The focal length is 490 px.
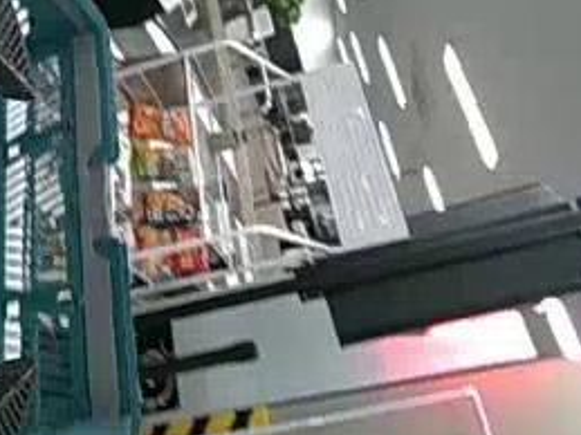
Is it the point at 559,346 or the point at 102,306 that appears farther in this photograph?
the point at 559,346

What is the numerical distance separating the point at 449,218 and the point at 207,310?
773 millimetres

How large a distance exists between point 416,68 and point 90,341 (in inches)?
251.09

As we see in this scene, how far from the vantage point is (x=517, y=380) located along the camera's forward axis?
1939 mm

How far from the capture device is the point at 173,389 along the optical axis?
2125 mm

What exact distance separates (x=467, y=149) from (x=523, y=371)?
3.406 metres

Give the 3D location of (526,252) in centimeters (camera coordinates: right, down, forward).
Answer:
(63.3, 9.6, 140.1)

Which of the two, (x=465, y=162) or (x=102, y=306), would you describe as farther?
(x=465, y=162)

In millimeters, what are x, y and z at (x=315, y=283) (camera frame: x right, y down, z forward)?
(65, 190, 1410)

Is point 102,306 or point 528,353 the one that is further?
point 528,353

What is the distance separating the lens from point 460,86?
4645 mm

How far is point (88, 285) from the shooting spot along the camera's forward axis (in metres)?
0.420

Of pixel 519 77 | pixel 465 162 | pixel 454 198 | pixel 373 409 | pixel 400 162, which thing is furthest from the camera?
pixel 400 162

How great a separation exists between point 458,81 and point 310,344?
345.1cm

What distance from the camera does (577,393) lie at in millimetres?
1886

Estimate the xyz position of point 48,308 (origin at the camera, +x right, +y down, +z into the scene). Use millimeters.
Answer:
(-223, 84, 423)

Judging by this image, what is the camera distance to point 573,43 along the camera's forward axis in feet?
9.662

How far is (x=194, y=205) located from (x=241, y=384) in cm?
90.9

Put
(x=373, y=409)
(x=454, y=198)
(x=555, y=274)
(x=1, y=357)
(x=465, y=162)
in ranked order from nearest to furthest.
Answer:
(x=1, y=357)
(x=555, y=274)
(x=373, y=409)
(x=465, y=162)
(x=454, y=198)

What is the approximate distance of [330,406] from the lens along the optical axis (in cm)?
202.8

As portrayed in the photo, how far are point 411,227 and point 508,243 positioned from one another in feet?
0.862

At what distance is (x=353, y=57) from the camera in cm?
930.8

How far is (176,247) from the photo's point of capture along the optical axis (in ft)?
4.186
